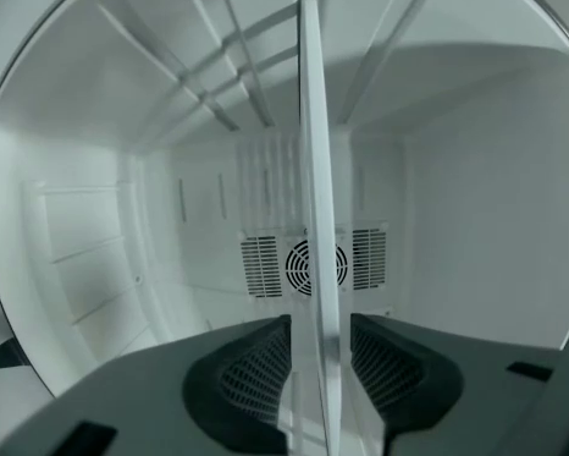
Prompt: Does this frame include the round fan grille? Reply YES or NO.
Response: YES.

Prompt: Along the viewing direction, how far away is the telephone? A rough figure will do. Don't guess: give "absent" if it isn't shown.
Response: absent

